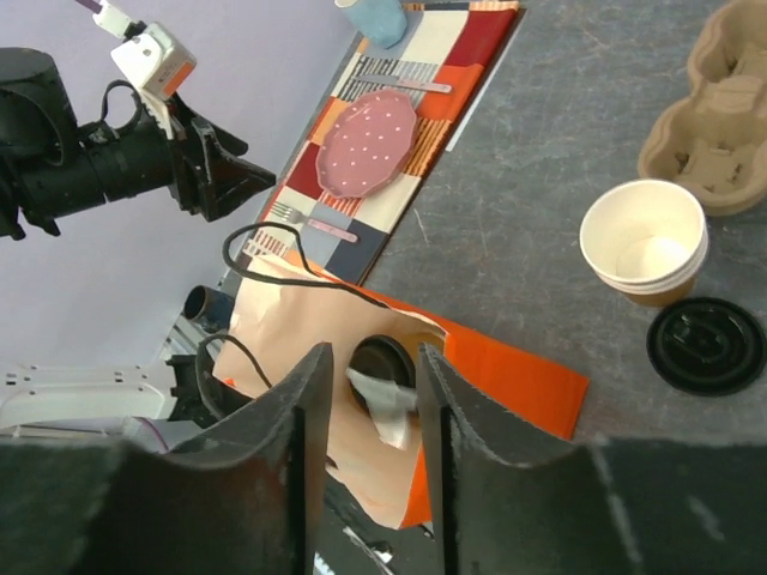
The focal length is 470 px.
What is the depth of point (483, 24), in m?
0.695
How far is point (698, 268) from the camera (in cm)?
36.2
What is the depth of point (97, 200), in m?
0.383
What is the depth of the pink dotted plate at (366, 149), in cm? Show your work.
Physical size ≈ 19.4 cm
Edge pixels: (334, 196), (402, 93)
Size in the image = √((402 − 334)² + (196 − 93)²) = 123 px
Depth = focal length × physical size / size in the image = 470 × 19.4 / 123 = 74.1 cm
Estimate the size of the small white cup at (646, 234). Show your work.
Physical size ≈ 9.3 cm
Edge pixels: (618, 290), (672, 183)
Size in the image = √((672 − 618)² + (290 − 183)²) = 120 px
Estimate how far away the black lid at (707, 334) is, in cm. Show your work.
Physical size ≈ 8.6 cm
Edge pixels: (707, 297), (707, 394)
Size in the image = 394 − 297 = 97 px
Depth = focal length × physical size / size in the image = 470 × 8.6 / 97 = 41.7 cm
